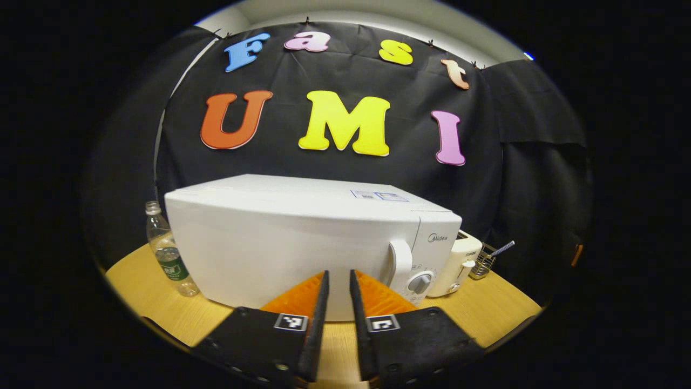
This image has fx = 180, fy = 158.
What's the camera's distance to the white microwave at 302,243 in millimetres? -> 159 millimetres from the camera.
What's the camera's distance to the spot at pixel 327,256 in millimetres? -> 164 millimetres from the camera.
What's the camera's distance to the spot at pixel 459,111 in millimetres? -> 602 millimetres from the camera.
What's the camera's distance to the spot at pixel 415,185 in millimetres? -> 620 millimetres from the camera.
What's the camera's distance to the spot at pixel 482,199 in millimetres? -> 626 millimetres from the camera.
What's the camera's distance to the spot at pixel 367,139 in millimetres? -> 587 millimetres from the camera.
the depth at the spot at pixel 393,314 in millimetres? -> About 69 millimetres from the camera.
